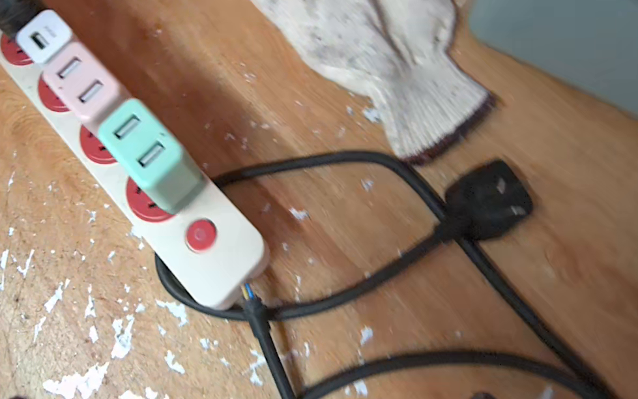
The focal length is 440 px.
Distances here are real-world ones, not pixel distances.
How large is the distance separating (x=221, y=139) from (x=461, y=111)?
14.5cm

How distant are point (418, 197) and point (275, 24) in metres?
0.14

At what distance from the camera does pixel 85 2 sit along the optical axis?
0.29 meters

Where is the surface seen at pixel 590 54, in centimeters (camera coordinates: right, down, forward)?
(14.0, -7.3, 25.4)

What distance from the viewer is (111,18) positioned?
28.9cm

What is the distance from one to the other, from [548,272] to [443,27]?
0.15m

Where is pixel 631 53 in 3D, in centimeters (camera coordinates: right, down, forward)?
(15.0, -6.8, 23.9)

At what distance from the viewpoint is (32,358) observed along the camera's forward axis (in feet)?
0.78

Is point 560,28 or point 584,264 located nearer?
point 560,28

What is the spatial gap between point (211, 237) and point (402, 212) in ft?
0.38

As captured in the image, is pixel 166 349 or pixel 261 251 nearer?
pixel 261 251

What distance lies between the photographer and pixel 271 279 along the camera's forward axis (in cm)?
25.6

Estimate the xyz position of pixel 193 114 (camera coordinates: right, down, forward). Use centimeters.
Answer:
(-8.3, -5.3, 27.6)

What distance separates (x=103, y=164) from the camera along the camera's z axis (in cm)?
23.2

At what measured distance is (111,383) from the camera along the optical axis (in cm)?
23.8

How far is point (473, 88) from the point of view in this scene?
0.910 feet

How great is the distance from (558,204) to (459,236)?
0.202 feet

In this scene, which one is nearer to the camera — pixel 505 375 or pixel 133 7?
pixel 505 375

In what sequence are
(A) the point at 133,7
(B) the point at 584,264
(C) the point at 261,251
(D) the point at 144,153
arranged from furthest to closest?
(A) the point at 133,7 → (B) the point at 584,264 → (C) the point at 261,251 → (D) the point at 144,153

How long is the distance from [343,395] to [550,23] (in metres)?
0.21

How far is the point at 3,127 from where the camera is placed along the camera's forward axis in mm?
267

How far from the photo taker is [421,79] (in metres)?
0.28

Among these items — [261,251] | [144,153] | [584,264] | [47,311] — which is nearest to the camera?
[144,153]
